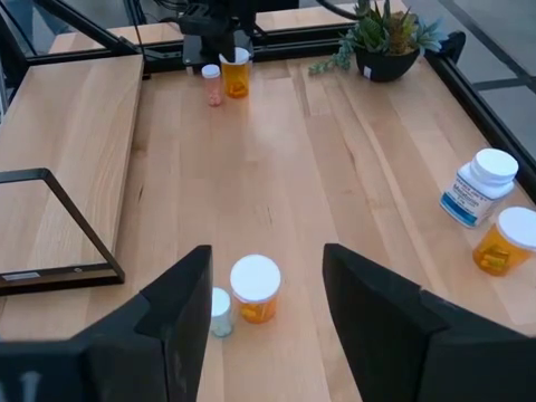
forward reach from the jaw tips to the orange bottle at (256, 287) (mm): 174
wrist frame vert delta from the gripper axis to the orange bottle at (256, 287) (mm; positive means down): +129
